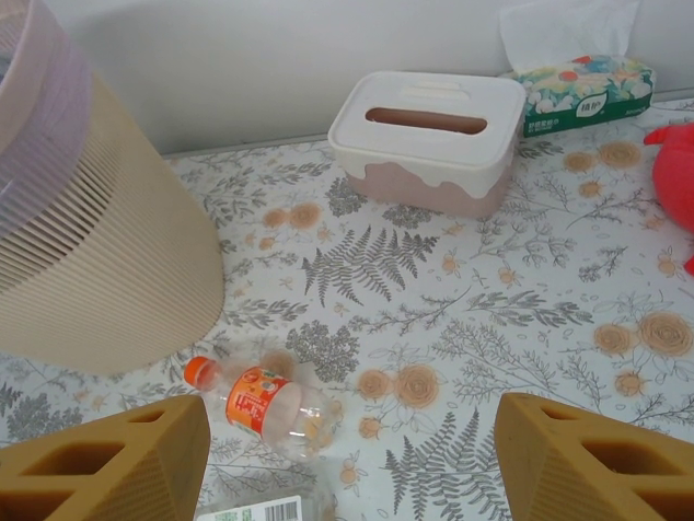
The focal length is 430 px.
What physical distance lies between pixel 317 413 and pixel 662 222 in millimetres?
372

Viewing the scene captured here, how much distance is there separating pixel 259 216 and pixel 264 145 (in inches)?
5.19

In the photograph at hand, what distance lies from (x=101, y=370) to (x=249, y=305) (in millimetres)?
178

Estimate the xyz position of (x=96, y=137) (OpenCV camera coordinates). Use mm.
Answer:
(-197, -97, 338)

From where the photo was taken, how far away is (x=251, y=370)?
1.310ft

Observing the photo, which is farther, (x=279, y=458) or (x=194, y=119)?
(x=194, y=119)

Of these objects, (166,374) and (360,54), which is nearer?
(166,374)

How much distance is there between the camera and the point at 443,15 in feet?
1.595

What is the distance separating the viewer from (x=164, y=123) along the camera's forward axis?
0.684 m

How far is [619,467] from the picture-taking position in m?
0.072

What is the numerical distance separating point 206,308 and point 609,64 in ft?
1.660

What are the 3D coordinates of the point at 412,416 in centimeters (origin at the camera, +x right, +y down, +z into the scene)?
(5.9, 14.0, 38.7)

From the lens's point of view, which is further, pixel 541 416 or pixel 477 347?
pixel 477 347

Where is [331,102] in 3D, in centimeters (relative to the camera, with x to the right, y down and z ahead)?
(-2.2, -22.4, 60.9)

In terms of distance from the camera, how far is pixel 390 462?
37.3 centimetres

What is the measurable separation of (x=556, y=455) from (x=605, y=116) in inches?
19.73

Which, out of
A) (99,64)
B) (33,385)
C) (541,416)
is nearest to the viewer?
(541,416)

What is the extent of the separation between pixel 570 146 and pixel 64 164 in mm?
489

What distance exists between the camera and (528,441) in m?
0.079

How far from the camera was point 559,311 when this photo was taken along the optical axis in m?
0.395

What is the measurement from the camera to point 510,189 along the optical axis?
18.71 inches

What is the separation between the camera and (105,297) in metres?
0.364

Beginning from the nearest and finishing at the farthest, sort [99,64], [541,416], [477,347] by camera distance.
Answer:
1. [541,416]
2. [477,347]
3. [99,64]
